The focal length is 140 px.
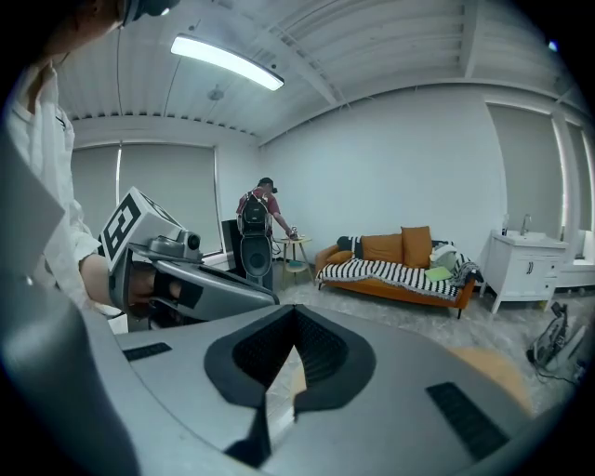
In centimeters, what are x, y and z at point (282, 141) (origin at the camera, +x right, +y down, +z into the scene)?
(-24.8, -189.4, 249.1)

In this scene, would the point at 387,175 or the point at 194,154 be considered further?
the point at 194,154

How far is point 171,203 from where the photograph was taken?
6.128 ft

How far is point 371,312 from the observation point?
3.948ft

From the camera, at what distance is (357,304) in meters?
1.373

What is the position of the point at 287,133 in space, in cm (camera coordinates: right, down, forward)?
(-13.2, -200.9, 237.3)

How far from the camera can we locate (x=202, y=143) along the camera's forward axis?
6.540 feet

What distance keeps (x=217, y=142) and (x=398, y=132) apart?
115.98 inches

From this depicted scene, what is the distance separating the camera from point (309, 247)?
8.042ft

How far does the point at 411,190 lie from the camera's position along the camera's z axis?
133.3cm

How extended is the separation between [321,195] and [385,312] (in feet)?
5.924

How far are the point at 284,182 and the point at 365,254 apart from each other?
1919 mm

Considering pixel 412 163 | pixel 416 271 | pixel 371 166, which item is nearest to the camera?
pixel 416 271

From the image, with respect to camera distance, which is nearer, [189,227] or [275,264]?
[189,227]

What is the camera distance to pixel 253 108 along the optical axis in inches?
69.43

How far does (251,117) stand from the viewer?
2.007 meters

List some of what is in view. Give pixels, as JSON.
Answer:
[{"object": "person", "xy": [274, 202]}]

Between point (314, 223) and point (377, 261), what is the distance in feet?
3.843
